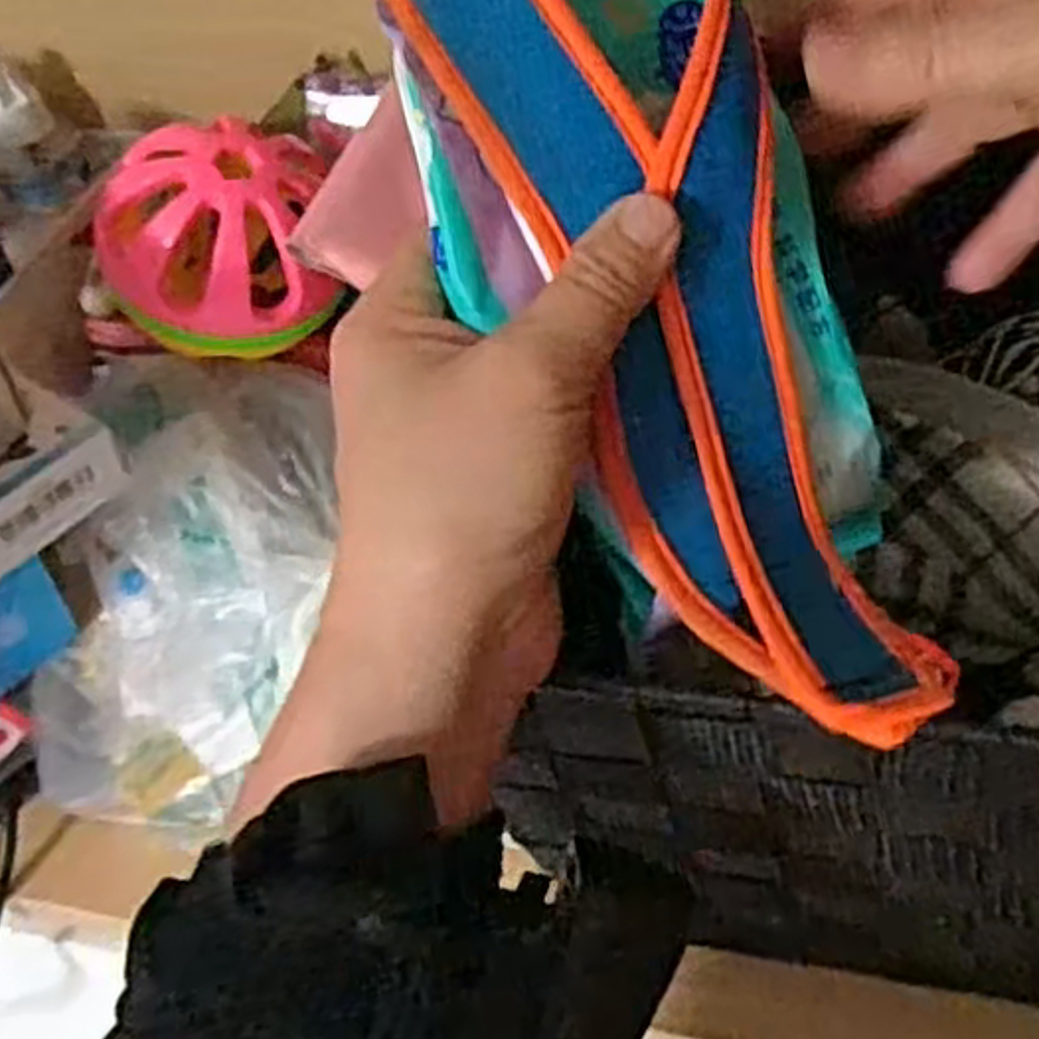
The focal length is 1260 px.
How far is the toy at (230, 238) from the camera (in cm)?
49.7
